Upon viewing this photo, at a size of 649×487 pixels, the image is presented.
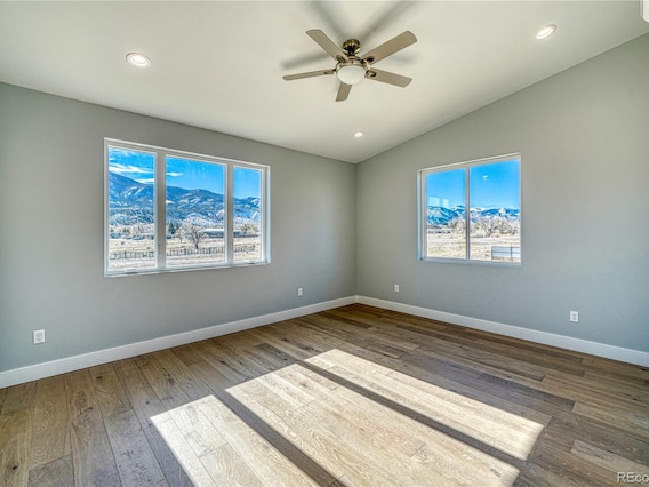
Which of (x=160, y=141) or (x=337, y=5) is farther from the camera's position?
(x=160, y=141)

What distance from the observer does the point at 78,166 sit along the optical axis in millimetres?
2989

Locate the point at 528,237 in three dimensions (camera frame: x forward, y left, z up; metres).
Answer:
(3.74, -2.53, 0.08)

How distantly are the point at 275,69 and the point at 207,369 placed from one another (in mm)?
2995

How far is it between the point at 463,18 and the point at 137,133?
3395 millimetres

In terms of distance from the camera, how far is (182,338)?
11.9 feet

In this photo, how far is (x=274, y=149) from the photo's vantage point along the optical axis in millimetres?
4600

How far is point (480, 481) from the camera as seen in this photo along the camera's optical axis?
1.62 meters

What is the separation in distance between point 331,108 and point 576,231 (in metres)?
3.15

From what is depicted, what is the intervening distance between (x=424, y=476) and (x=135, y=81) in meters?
3.78

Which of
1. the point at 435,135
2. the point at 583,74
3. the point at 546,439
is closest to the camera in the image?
the point at 546,439

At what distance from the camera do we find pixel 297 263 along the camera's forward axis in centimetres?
489

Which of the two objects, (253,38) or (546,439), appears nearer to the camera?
(546,439)

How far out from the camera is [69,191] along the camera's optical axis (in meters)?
2.95

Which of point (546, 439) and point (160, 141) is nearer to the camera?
point (546, 439)

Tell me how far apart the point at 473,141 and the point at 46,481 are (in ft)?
17.0

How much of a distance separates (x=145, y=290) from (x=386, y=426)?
9.37 feet

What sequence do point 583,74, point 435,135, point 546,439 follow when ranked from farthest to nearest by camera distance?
point 435,135
point 583,74
point 546,439

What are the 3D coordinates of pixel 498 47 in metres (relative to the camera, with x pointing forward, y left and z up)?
(2.92, -1.69, 1.90)

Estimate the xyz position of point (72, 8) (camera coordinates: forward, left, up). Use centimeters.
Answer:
(205, 171, 159)

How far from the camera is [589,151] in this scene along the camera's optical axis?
3.30m

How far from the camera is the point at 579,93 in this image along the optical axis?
3.34 meters

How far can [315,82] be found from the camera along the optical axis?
3137mm
